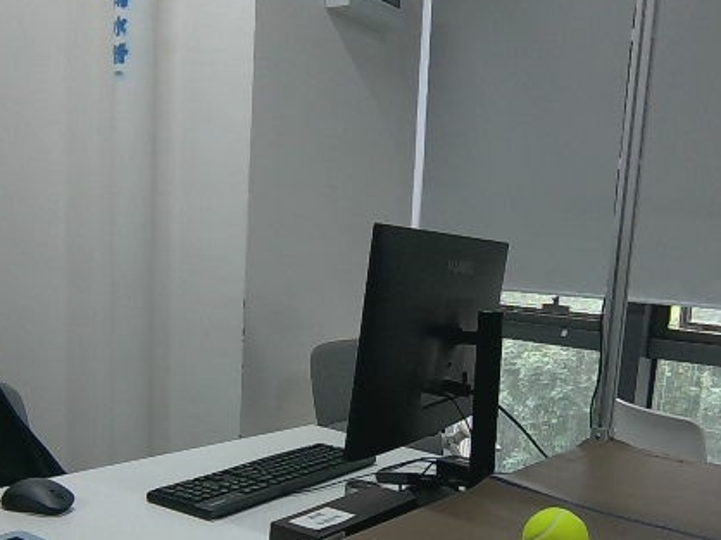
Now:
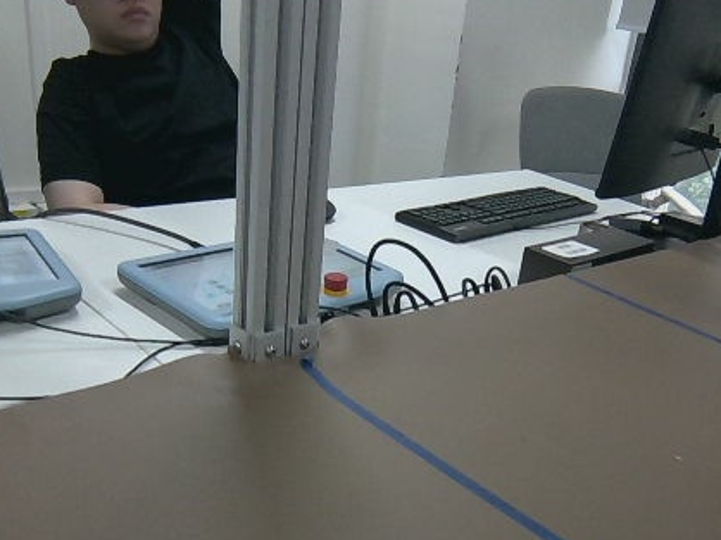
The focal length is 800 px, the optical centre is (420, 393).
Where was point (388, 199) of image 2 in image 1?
[148, 475]
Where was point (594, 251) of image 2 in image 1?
[348, 517]
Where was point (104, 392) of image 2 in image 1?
out of view
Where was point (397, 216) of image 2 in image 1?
[149, 496]
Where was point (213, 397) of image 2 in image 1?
out of view
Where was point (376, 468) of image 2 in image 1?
out of view
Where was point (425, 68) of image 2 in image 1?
[212, 332]
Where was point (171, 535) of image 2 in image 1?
out of view
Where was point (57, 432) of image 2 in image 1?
out of view
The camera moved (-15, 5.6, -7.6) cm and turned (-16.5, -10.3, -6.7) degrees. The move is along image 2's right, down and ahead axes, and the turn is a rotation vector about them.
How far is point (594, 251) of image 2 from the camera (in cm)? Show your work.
Same point in image 1: (348, 517)
Lens distortion: small
With the camera's turn undone = (348, 517) rotated by (16.5, 10.3, 6.7) degrees = (493, 284)
Parallax in x = 493 - 594 = -101 px
Pixels from centre = 493 - 420 = 73 px
Depth = (focal length × move right - pixels from centre × move ahead) / parallax = (800 × (-15) - 73 × (-7.6)) / (-101) = (-12000 - (-554.8)) / (-101) = -11445.2 / (-101) = 113.3 cm
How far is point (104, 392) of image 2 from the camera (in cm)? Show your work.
Same point in image 1: out of view, so can't triangulate
Estimated depth ≈ 55.5 cm
